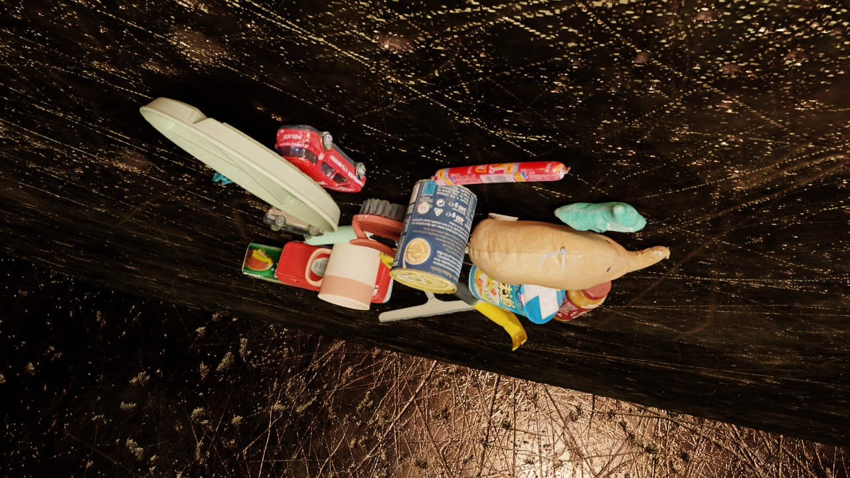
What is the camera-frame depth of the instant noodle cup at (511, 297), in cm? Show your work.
Edges: (468, 284), (558, 309)
Real span parallel to the image plane ≈ 13.1 cm
Span in pixels = sqrt((558 - 468)^2 + (309 - 284)^2) = 93 px
Focal length ≈ 610 px
Depth = focal length * real span / span in pixels = 610 * 13.1 / 93 = 85.9 cm
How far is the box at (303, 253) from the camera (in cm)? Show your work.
Edges: (278, 261), (392, 285)
Real span parallel to the image plane ≈ 20.4 cm
Span in pixels = sqrt((392 - 278)^2 + (285 - 261)^2) = 116 px
Depth = focal length * real span / span in pixels = 610 * 20.4 / 116 = 107.3 cm
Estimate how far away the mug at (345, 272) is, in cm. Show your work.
Edges: (357, 245), (342, 306)
Real span parallel to the image plane ≈ 10.2 cm
Span in pixels = sqrt((357 - 342)^2 + (306 - 245)^2) = 63 px
Depth = focal length * real span / span in pixels = 610 * 10.2 / 63 = 98.8 cm
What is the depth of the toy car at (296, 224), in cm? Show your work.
Edges: (266, 210), (319, 235)
Real span parallel to the image plane ≈ 8.7 cm
Span in pixels = sqrt((319 - 266)^2 + (235 - 210)^2) = 59 px
Depth = focal length * real span / span in pixels = 610 * 8.7 / 59 = 89.9 cm
